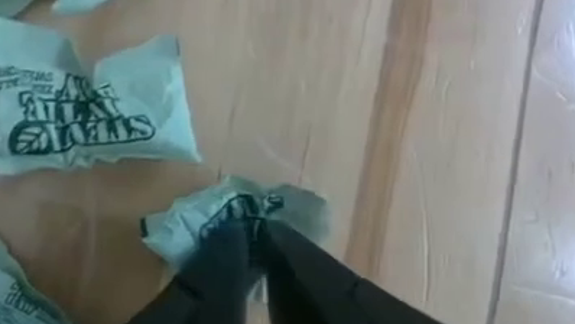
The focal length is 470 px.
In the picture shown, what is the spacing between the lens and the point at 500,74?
0.139m

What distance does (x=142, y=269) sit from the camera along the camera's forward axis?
0.102 m

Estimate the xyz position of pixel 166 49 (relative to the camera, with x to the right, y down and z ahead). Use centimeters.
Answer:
(-2.6, -2.4, 9.9)

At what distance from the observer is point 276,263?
89mm

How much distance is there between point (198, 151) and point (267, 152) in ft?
0.055

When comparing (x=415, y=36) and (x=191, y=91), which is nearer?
(x=191, y=91)

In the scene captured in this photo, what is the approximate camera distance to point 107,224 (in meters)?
0.100

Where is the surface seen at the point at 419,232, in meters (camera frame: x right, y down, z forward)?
(0.033, 0.018, 0.127)

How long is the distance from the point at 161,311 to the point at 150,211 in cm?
4.4

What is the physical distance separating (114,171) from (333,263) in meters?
0.052

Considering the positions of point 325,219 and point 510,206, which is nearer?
point 325,219

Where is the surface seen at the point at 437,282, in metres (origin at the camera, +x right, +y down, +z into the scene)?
(0.038, 0.031, 0.128)

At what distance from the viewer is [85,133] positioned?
89 millimetres

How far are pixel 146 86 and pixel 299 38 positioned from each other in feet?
0.139

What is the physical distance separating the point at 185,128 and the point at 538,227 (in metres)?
0.102

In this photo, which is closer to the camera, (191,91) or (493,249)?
(191,91)

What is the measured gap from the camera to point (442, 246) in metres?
0.129

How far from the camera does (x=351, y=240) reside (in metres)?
0.120

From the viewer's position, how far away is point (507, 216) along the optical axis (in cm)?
13.7

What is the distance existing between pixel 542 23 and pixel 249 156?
0.095 m

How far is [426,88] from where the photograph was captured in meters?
0.130
